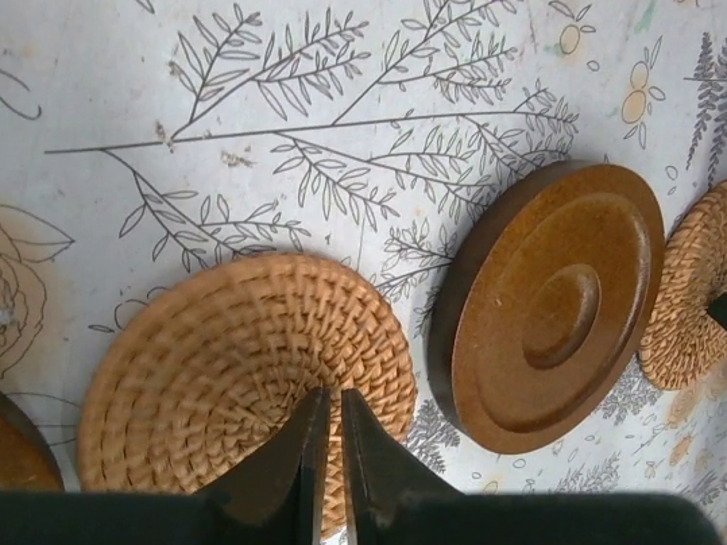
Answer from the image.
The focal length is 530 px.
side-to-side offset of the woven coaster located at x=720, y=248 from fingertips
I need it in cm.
17.5 cm right
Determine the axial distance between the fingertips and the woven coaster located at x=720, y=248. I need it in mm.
about 98 mm
